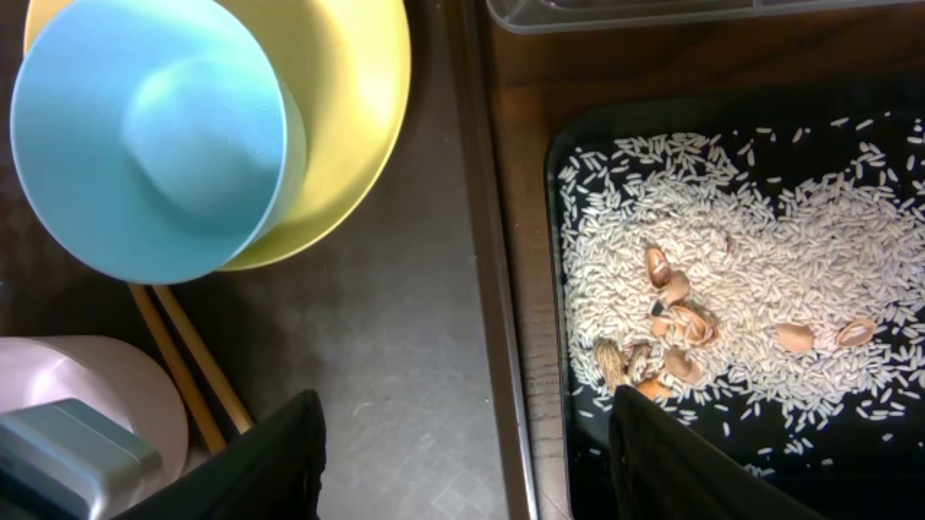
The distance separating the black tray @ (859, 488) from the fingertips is 23 centimetres.
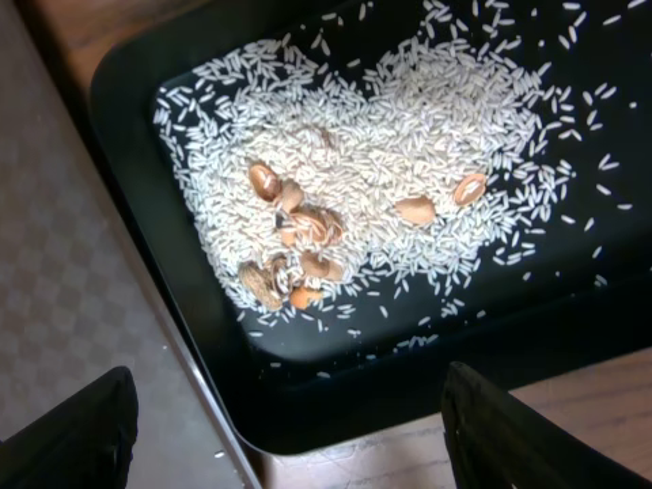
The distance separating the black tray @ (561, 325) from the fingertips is 17 centimetres.
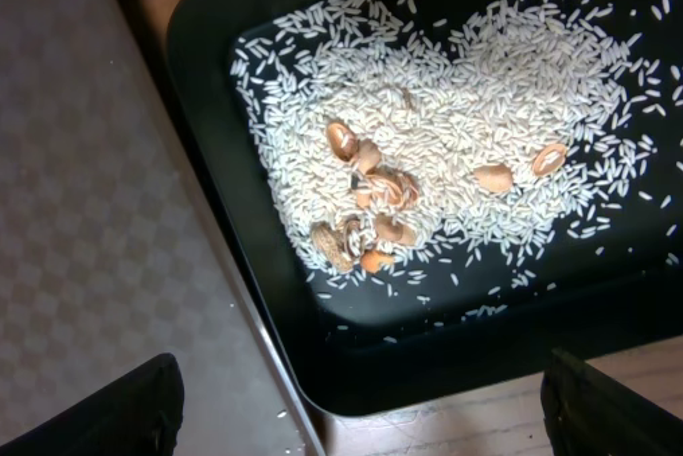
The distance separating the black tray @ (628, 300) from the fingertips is 17 centimetres.
